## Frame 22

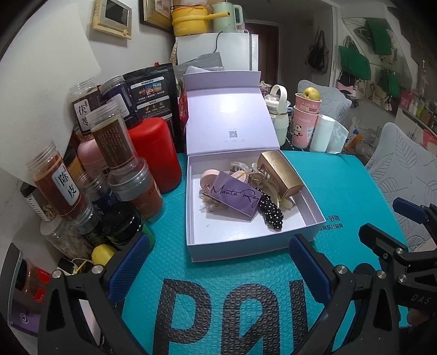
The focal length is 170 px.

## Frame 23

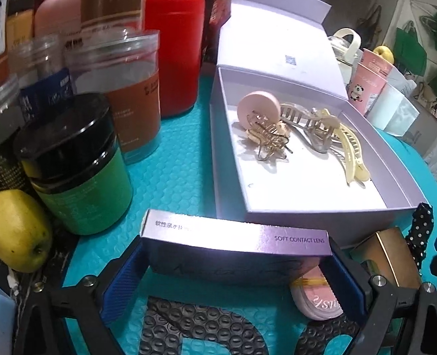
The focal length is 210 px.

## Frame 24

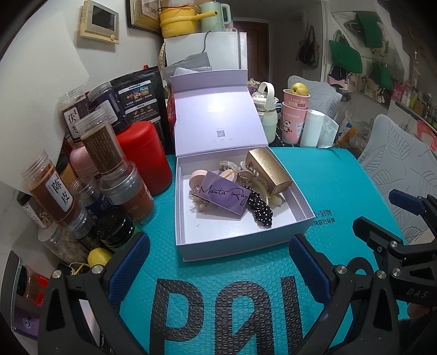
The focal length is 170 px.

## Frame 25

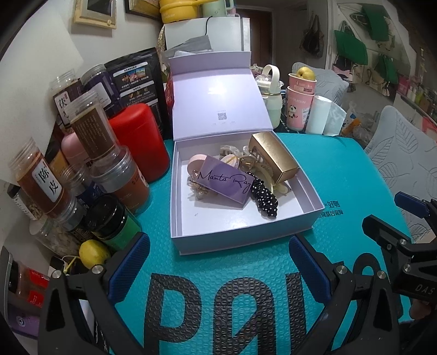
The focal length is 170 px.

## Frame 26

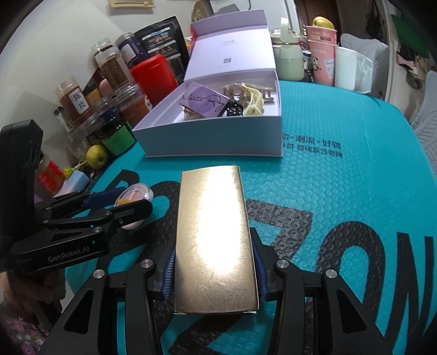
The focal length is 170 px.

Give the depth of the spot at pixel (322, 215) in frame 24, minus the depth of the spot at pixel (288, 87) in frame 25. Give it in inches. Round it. -4 inches.
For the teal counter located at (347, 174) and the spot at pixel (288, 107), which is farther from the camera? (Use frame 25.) The spot at pixel (288, 107).
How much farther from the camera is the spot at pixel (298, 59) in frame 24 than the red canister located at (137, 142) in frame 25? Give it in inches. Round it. 52 inches.
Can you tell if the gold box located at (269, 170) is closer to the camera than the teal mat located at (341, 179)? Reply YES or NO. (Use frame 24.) YES.
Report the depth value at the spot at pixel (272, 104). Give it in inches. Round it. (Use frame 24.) About 17 inches.
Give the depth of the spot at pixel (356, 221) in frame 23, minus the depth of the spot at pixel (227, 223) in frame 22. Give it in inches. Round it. -8 inches.
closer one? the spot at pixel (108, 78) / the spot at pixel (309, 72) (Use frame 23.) The spot at pixel (108, 78).
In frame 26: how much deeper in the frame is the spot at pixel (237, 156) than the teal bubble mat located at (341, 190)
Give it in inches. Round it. About 3 inches.
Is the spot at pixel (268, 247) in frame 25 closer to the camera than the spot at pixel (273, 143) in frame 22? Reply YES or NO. YES.
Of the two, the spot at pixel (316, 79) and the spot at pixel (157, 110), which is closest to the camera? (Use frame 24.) The spot at pixel (157, 110).
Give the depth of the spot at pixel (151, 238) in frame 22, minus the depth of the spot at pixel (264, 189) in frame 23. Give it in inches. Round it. 3 inches.
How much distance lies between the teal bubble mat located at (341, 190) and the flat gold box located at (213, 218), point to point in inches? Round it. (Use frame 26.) About 6 inches.
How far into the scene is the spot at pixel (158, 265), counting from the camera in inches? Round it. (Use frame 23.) About 4 inches.
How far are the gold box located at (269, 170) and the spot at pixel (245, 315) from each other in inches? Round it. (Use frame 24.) About 10 inches.
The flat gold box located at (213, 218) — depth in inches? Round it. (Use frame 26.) About 4 inches.
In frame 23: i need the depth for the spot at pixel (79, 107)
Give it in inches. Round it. About 4 inches.
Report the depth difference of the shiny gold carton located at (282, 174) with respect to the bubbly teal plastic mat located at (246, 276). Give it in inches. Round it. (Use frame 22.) About 3 inches.
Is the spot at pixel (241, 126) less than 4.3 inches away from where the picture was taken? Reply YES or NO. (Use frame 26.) NO.
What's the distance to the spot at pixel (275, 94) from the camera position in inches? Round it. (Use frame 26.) About 12 inches.
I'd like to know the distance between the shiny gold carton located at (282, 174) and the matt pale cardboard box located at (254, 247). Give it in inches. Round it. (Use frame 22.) About 6 inches.
